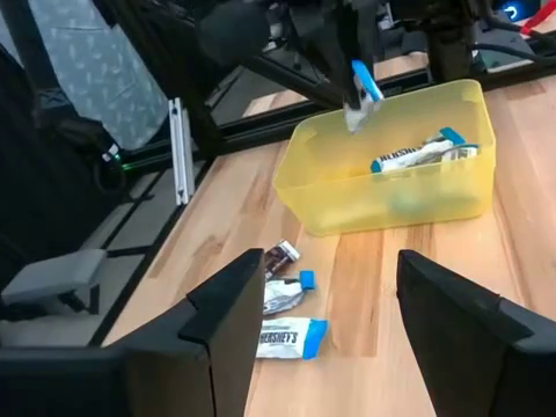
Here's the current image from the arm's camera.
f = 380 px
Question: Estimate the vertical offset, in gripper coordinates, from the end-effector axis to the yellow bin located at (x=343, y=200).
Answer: down 5.4 cm

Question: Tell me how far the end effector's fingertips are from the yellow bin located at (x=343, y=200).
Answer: 22.0 cm

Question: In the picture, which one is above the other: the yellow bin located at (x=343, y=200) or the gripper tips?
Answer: the yellow bin located at (x=343, y=200)

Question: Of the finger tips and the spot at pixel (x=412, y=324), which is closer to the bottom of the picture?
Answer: the spot at pixel (x=412, y=324)

